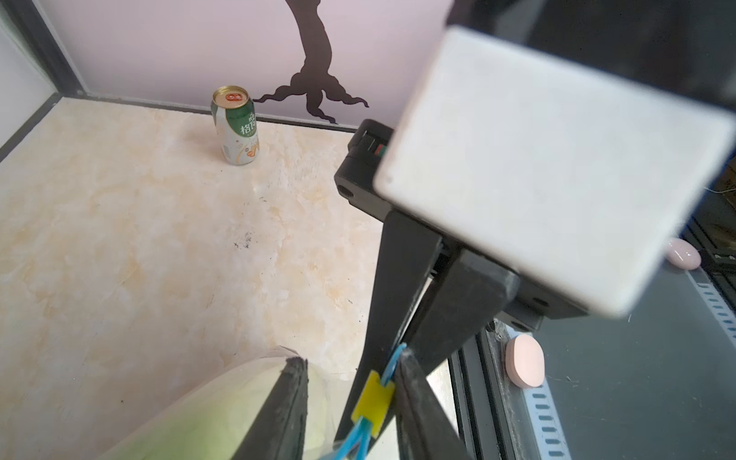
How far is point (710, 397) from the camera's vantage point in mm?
461

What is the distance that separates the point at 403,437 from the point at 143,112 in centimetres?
68.6

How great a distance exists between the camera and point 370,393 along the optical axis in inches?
4.13

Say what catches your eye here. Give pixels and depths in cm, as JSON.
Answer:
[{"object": "yellow slider", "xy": [372, 402], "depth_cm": 10.4}]

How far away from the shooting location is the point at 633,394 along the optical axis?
1.458ft

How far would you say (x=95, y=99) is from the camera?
0.542 metres

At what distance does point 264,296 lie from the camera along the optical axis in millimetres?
418

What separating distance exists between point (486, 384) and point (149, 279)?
1.518 feet

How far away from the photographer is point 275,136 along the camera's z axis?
1.877 ft

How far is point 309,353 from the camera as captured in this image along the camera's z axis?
396 millimetres

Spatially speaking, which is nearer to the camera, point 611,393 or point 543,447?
point 543,447

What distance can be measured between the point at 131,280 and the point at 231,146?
0.230 m

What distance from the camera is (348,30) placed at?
1.707 feet

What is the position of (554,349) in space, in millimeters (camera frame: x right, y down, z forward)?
(256, 152, 455)

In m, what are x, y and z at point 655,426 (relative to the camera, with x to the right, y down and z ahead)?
(0.357, 0.227, 0.429)

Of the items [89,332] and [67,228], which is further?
[67,228]

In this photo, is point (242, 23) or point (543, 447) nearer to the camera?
point (543, 447)

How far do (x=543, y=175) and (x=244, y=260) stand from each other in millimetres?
453
